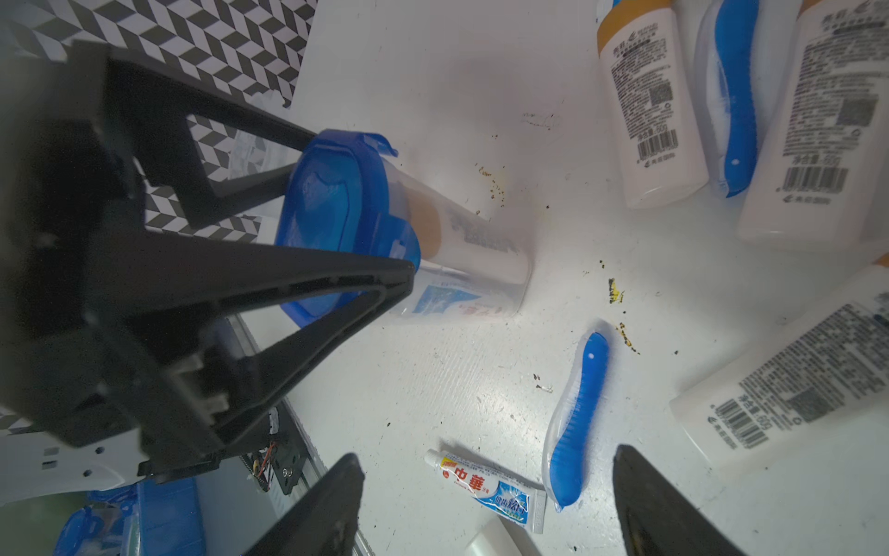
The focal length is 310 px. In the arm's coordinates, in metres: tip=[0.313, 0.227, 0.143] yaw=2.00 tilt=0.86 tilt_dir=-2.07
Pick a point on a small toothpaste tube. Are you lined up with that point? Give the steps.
Small toothpaste tube: at (516, 501)
Where the gripper would land if lowered straight down: (582, 412)
Offset right in the image ≈ -0.052 m
Offset up in the image ≈ -0.062 m
Image right, in the arm's axes = (cos(yaw), sin(yaw)) = (cos(2.00), sin(2.00)) = (-0.416, 0.909)
Image up, in the arm's axes = (-sin(yaw), cos(yaw)) = (-0.909, -0.416)
Move = offset right · image right + offset up · image up = -0.052 · (-0.416, 0.909) + (-0.062) · (-0.909, -0.416) = (0.078, -0.021) m
New position = tip + move = (0.313, 0.227) + (0.078, -0.021) = (0.391, 0.206) m
Distance to move = √(0.078² + (-0.021)²) = 0.081 m
Lined up (within 0.02 m)? 0.081 ≥ 0.02, so no
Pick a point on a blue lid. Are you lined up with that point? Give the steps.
Blue lid: at (334, 213)
Where the gripper would land if lowered straight down: (582, 412)
Offset right in the image ≈ -0.060 m
Offset up in the image ≈ 0.087 m
Image right, in the arm's axes = (cos(yaw), sin(yaw)) = (cos(2.00), sin(2.00)) = (-0.416, 0.909)
Image up, in the arm's axes = (-sin(yaw), cos(yaw)) = (-0.909, -0.416)
Move = offset right · image right + offset up · image up = -0.060 · (-0.416, 0.909) + 0.087 · (-0.909, -0.416) = (-0.054, -0.091) m
New position = tip + move = (0.313, 0.227) + (-0.054, -0.091) = (0.259, 0.136) m
Distance to move = √((-0.054)² + (-0.091)²) = 0.106 m
Lined up (within 0.02 m)? 0.106 ≥ 0.02, so no
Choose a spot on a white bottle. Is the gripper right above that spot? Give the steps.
White bottle: at (640, 53)
Where the gripper would land if lowered straight down: (582, 412)
Offset right in the image ≈ 0.050 m
Offset up in the image ≈ 0.194 m
Image right, in the arm's axes = (cos(yaw), sin(yaw)) = (cos(2.00), sin(2.00)) = (-0.416, 0.909)
Image up, in the arm's axes = (-sin(yaw), cos(yaw)) = (-0.909, -0.416)
Move = offset right · image right + offset up · image up = 0.050 · (-0.416, 0.909) + 0.194 · (-0.909, -0.416) = (-0.197, -0.035) m
New position = tip + move = (0.313, 0.227) + (-0.197, -0.035) = (0.116, 0.192) m
Distance to move = √((-0.197)² + (-0.035)²) = 0.200 m
Lined up (within 0.02 m)? 0.200 ≥ 0.02, so no
